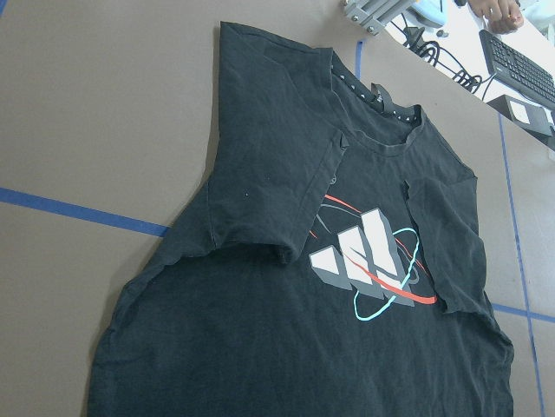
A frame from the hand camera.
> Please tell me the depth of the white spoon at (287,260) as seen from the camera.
white spoon not found
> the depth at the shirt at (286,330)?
38.7cm
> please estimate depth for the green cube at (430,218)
green cube not visible
